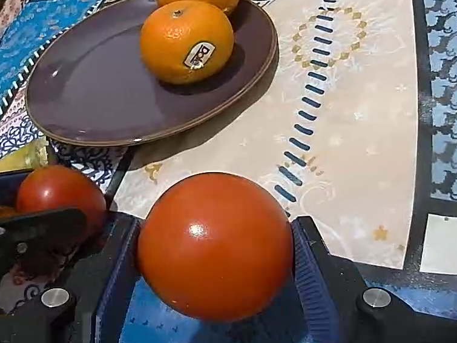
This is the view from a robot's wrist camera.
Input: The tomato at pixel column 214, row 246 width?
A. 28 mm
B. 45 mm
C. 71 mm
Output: B.
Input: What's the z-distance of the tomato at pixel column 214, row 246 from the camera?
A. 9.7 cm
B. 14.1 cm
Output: A.
